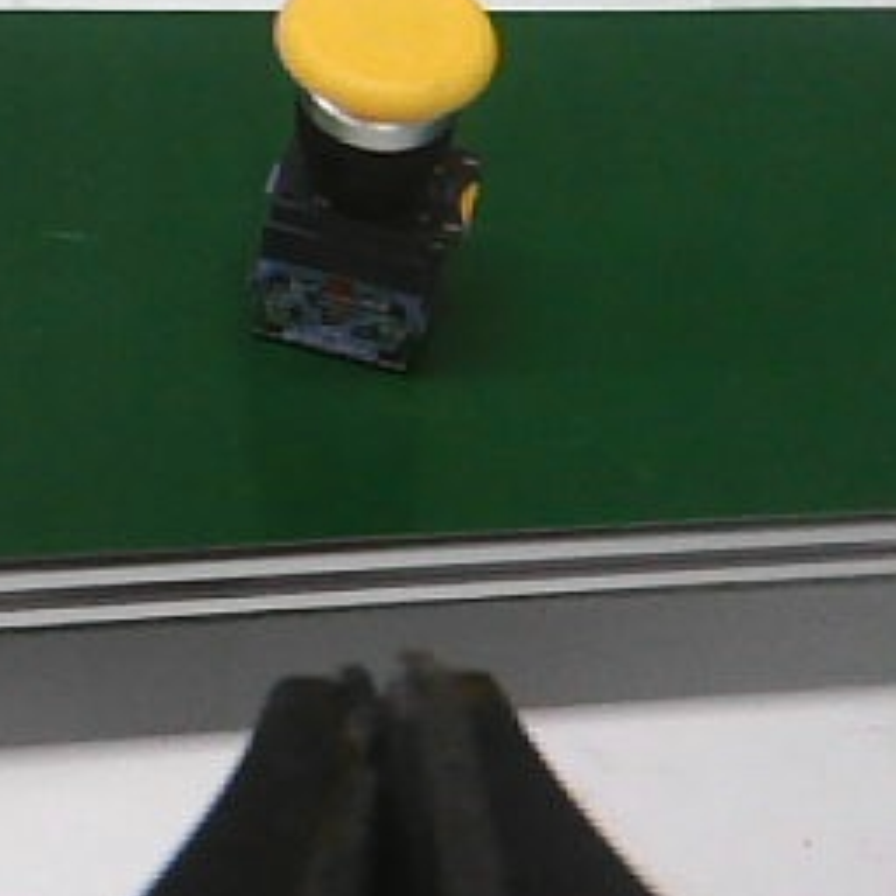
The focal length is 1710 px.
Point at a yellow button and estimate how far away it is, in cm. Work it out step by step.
Pixel: (383, 36)
Endpoints: (278, 40), (495, 40)
Apparent size = 495 - 278 = 217 px
True size: about 3.6 cm
Depth = focal length * true size / apparent size = 1710 * 3.6 / 217 = 28.4 cm
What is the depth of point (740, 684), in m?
0.39
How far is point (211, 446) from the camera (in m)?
0.33
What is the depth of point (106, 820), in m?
0.35
